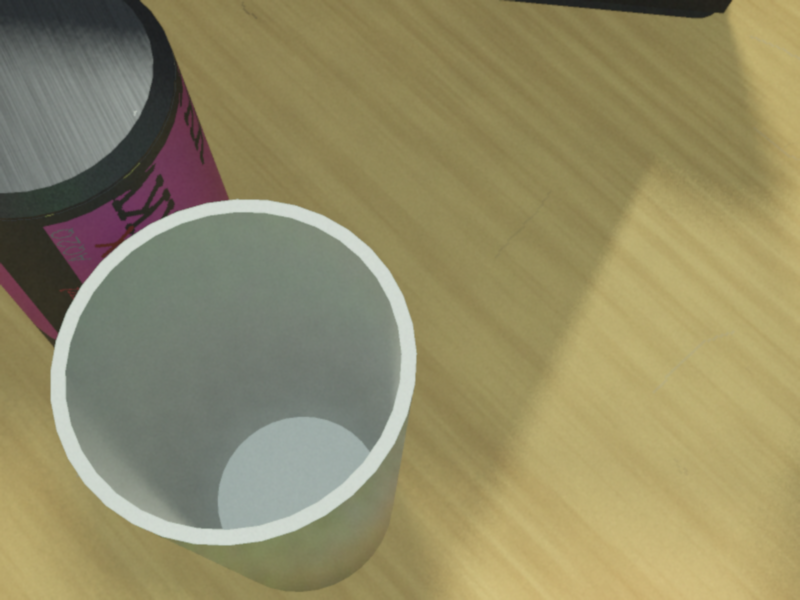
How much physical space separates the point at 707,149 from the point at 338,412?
0.486 ft

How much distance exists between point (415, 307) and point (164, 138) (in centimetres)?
12.6

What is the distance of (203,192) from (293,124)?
0.347ft

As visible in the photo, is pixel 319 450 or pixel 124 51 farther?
pixel 319 450

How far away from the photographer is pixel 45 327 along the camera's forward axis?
33.7 cm

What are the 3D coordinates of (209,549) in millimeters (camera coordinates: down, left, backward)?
(51, 39, -253)

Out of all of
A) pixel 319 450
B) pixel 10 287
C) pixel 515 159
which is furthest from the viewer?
pixel 515 159

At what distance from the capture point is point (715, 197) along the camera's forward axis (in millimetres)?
393

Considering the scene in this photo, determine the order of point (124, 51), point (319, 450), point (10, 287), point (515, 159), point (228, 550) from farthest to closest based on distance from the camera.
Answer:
point (515, 159)
point (319, 450)
point (10, 287)
point (124, 51)
point (228, 550)

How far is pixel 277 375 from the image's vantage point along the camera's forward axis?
13.49 inches

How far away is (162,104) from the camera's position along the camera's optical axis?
0.277 m

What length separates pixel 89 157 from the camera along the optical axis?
26.9 cm

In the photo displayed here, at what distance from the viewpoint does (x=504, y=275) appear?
0.387 m

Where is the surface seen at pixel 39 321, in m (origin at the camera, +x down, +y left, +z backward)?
(0.006, 0.097, -0.334)

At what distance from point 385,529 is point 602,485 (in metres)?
0.064

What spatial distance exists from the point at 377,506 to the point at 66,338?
0.081m

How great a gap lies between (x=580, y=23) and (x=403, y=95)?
0.066 metres

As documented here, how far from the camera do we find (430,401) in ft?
1.219

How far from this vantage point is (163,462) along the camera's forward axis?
315 millimetres

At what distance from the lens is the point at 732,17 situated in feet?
1.378

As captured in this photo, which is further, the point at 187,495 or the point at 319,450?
the point at 319,450

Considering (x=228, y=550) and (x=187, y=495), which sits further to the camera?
(x=187, y=495)

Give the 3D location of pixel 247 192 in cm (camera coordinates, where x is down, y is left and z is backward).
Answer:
(-3.5, 4.9, -40.3)
